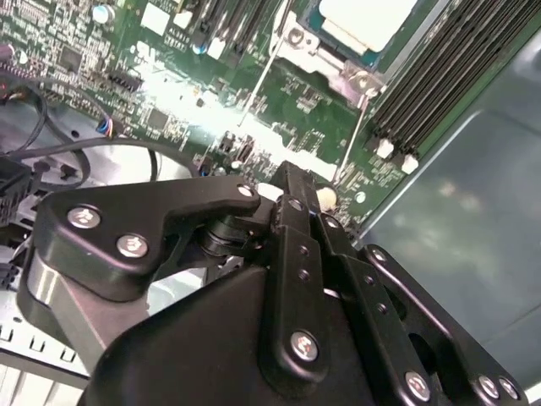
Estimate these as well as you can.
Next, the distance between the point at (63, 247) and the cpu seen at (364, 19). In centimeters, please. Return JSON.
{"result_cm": 18.0}
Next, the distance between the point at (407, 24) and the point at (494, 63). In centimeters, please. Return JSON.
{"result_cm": 5.9}
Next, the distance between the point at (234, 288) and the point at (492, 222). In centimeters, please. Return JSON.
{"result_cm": 18.6}
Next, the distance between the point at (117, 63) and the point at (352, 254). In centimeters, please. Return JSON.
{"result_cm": 17.7}
